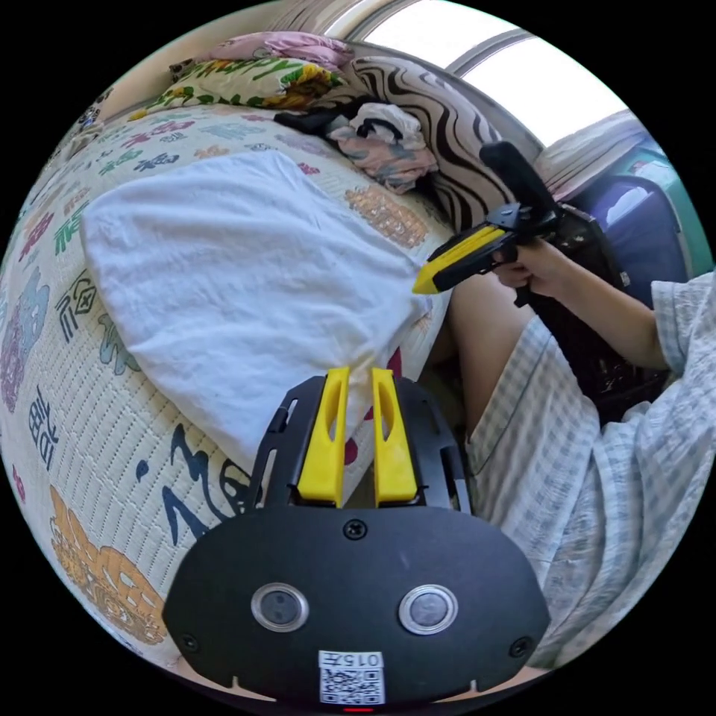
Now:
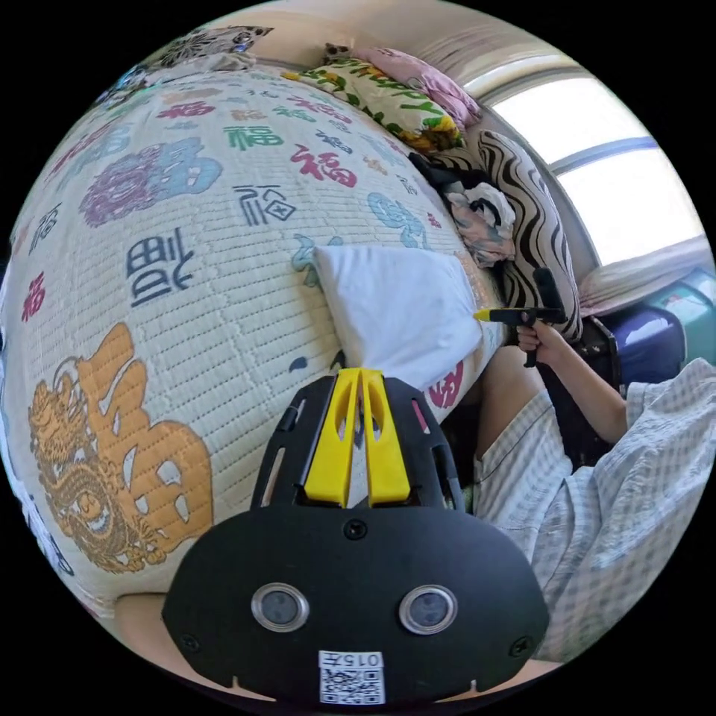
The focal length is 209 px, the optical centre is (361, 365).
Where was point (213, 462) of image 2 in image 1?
[140, 569]
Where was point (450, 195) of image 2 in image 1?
[333, 133]
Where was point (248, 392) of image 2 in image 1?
[123, 512]
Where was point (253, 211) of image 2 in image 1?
[68, 322]
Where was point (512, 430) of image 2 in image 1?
[502, 394]
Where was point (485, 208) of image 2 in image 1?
[376, 127]
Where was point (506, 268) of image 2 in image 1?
[435, 182]
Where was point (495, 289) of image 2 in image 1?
[431, 210]
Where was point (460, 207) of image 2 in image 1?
[348, 140]
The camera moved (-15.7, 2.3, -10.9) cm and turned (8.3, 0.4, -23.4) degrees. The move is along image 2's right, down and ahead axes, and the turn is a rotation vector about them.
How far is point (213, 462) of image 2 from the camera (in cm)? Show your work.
In image 1: (140, 569)
Lens distortion: too large to triangulate
Depth ≈ 13.9 cm
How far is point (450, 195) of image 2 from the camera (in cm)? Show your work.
In image 1: (333, 133)
Lens distortion: too large to triangulate
Depth ≈ 61.2 cm
